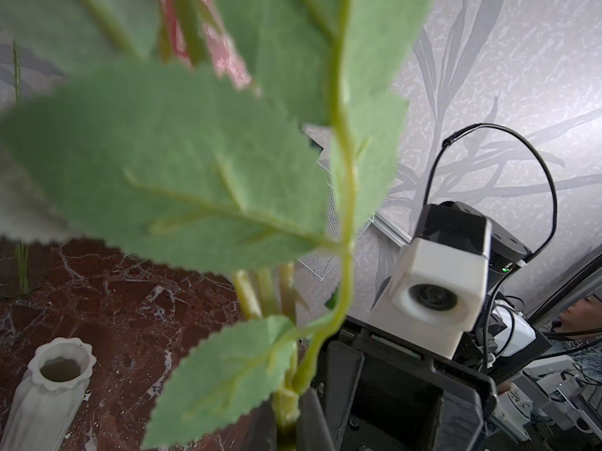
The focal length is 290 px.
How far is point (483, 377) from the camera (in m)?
0.162
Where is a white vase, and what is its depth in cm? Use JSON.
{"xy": [49, 395], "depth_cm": 26.9}
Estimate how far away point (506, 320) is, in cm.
38.3
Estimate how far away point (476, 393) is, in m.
0.156
